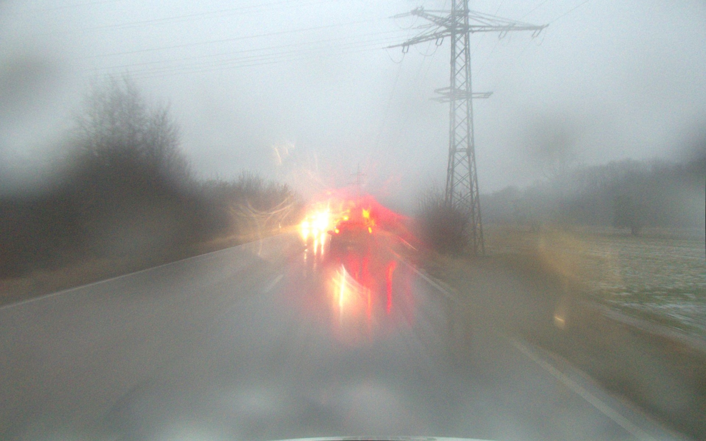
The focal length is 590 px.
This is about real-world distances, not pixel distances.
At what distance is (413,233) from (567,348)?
66.5ft

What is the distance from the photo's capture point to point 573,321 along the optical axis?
8412 mm

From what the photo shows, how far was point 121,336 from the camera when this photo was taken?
7.52m

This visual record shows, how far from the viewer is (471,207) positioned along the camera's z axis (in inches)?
1137

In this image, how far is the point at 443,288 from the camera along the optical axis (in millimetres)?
13327

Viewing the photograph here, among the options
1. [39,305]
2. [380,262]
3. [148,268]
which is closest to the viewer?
[39,305]

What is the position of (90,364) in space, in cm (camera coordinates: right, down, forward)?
(-274, 143, 607)

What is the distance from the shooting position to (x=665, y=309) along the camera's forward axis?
23647 mm

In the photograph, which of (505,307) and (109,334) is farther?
(505,307)

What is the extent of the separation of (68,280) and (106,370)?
8.03 m

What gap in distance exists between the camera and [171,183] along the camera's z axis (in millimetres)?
32717

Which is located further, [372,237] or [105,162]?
[105,162]

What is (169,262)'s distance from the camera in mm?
19581

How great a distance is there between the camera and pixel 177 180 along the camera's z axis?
35.5 meters

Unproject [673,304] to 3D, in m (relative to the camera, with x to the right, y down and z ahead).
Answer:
(13.27, 3.50, 25.05)

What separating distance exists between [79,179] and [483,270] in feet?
51.9

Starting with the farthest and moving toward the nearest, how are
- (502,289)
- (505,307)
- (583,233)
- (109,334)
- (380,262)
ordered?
(380,262) > (502,289) > (505,307) > (583,233) > (109,334)

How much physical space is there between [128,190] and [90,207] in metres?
3.99

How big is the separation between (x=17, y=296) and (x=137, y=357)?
195 centimetres

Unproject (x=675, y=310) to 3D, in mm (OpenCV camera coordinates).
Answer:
(12620, 3560, 23671)

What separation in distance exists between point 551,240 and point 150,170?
90.8ft

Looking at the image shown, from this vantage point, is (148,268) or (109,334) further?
(148,268)

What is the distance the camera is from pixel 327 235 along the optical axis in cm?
1964
